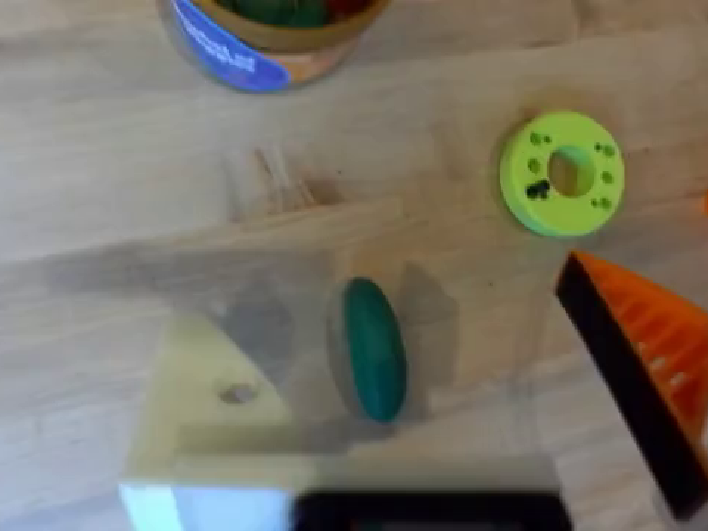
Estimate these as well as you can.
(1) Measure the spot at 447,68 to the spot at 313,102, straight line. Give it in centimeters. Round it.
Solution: roughly 11 cm
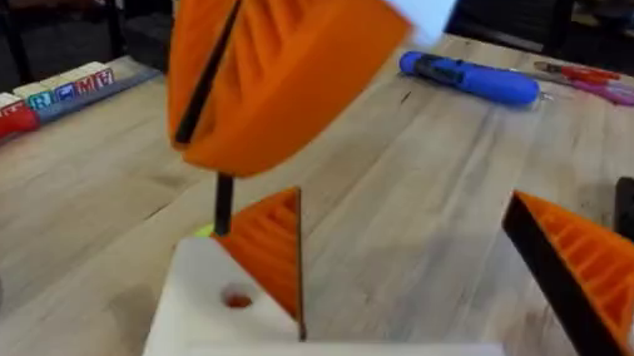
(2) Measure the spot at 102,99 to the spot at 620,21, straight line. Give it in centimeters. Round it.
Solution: roughly 179 cm
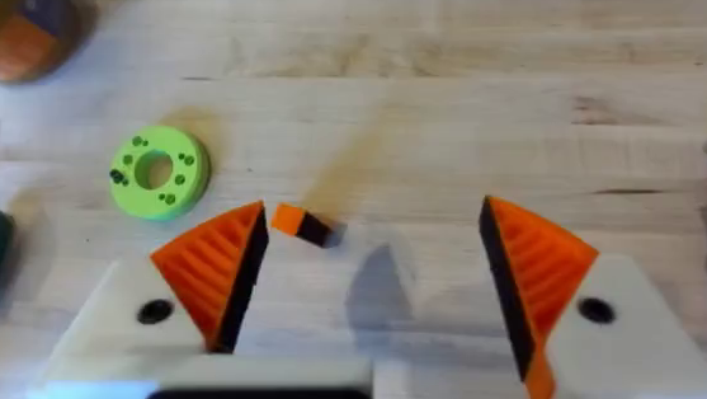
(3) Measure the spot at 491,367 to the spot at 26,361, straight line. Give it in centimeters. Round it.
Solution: roughly 41 cm
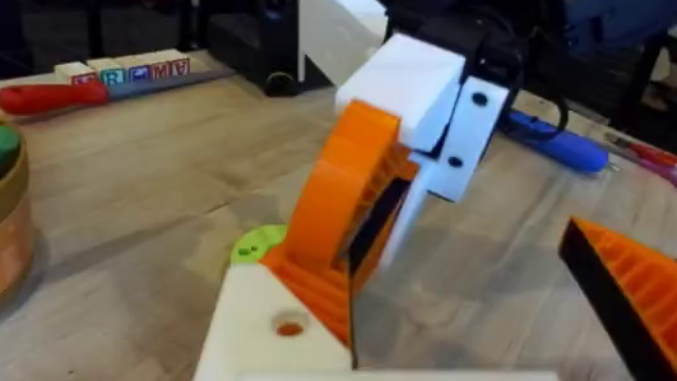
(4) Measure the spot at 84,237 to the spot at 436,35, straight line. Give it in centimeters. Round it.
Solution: roughly 31 cm
